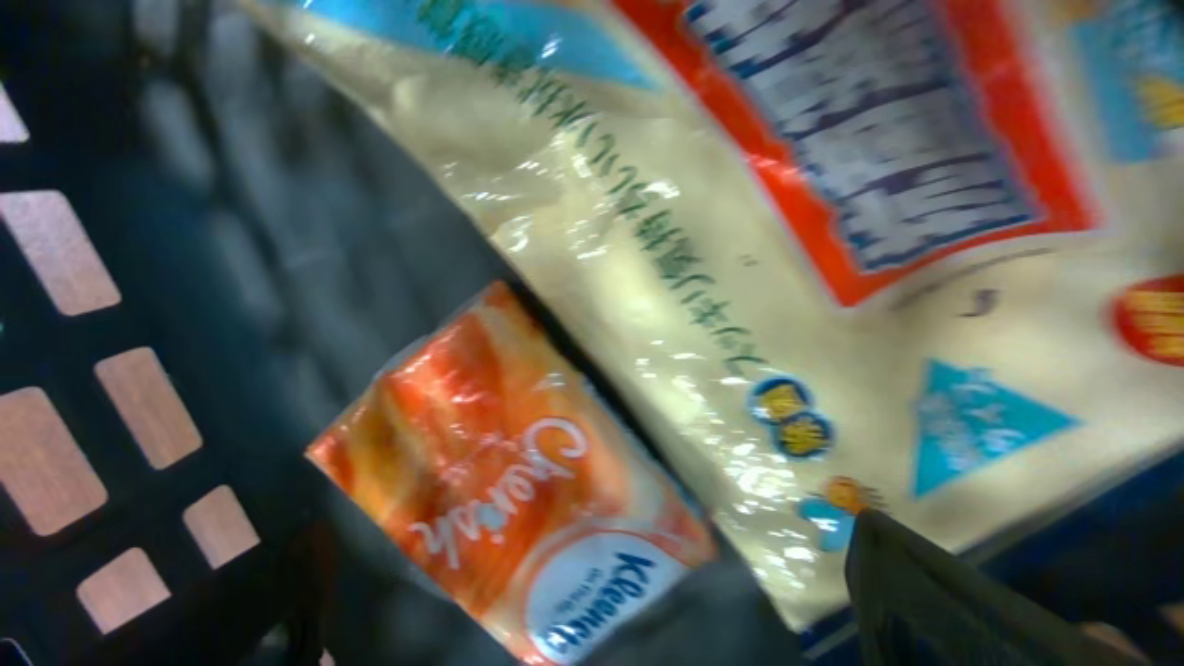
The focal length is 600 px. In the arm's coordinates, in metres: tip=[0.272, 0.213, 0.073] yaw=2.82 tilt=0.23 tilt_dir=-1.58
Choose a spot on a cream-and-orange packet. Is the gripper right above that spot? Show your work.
Cream-and-orange packet: at (483, 456)
Where the gripper would land: (599, 460)
Error right in the picture: about -0.025 m
Error up in the picture: about 0.000 m
Picture right, in the arm's axes = (cos(yaw), sin(yaw)) = (cos(2.82), sin(2.82)) = (-0.949, 0.316)
Picture up, in the arm's axes = (-sin(yaw), cos(yaw)) = (-0.316, -0.949)
Move = error right * picture right + error up * picture up = -0.025 * (-0.949, 0.316) + 0.000 * (-0.316, -0.949) = (0.024, -0.008) m
Goal = tip + move = (0.272, 0.213) + (0.024, -0.008) = (0.296, 0.205) m
Length of the move = sqrt(0.024^2 + (-0.008)^2) = 0.025 m
Lined up (within 0.02 m)? 0.025 >= 0.02, so no
